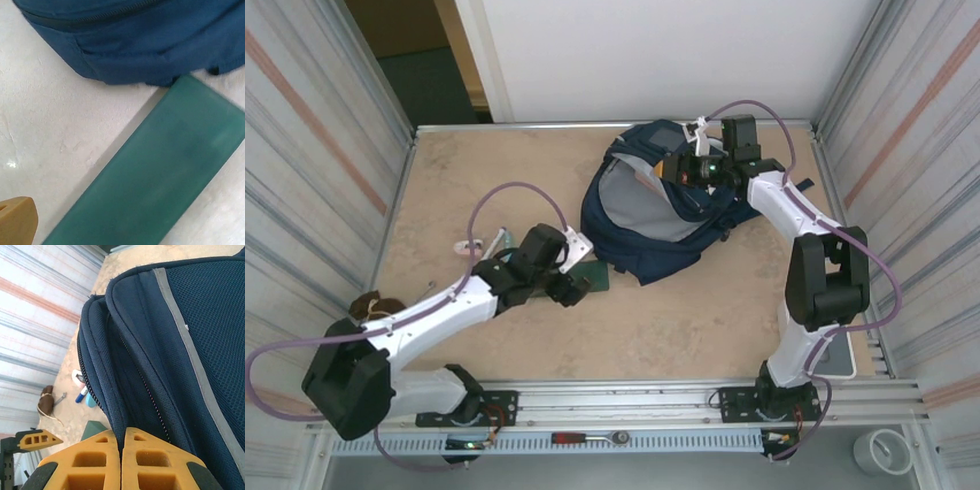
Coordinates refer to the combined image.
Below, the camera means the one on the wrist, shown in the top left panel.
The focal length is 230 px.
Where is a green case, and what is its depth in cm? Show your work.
Location: (152, 187)
Endpoints: (108, 162), (177, 219)
Apparent size = √((177 − 108)² + (219 − 162)²) = 89 px
Real size ≈ 6.7 cm
Distance from the camera = focal length × real size ÷ apparent size = 230 × 6.7 ÷ 89 = 17.3 cm
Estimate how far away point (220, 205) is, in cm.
18.0
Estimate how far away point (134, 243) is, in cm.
16.7
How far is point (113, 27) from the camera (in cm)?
15.2
